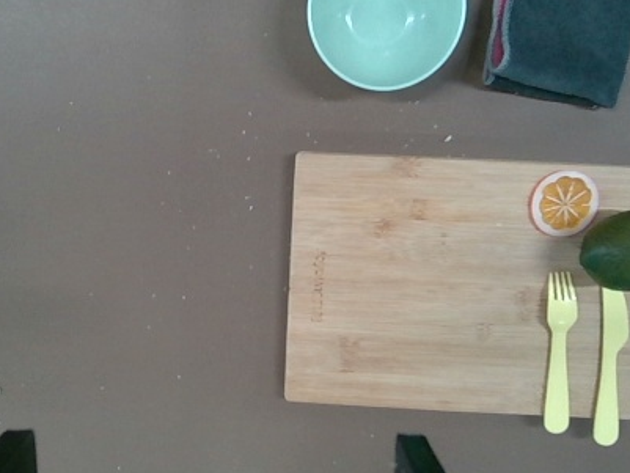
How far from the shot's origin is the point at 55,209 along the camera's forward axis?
1.794 feet

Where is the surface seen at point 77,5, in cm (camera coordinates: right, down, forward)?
(-20.4, -20.0, 50.4)

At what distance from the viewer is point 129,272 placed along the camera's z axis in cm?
56.3

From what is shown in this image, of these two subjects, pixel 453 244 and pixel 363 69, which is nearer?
pixel 363 69

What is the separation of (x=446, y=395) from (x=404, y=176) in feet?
0.696

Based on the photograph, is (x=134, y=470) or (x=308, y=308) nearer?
(x=308, y=308)

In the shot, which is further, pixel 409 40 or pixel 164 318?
pixel 164 318

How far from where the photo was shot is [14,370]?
586 millimetres

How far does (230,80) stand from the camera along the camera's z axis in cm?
52.3

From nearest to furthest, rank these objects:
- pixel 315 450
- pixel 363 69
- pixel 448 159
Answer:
1. pixel 363 69
2. pixel 448 159
3. pixel 315 450

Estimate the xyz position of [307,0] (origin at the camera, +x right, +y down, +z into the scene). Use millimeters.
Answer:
(-7, -198, 508)

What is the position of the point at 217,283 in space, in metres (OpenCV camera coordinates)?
(-0.092, 0.044, 0.567)

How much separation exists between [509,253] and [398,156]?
0.132 metres

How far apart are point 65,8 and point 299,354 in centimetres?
37.3

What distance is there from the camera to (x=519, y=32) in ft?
1.616

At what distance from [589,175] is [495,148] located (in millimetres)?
81

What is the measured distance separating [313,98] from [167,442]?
37.0 cm

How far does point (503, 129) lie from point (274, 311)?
0.262 metres

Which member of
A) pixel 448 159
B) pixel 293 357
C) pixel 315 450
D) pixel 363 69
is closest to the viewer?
pixel 363 69

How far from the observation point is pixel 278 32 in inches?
20.24

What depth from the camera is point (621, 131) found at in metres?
0.541

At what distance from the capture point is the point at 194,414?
601mm

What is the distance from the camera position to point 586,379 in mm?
582
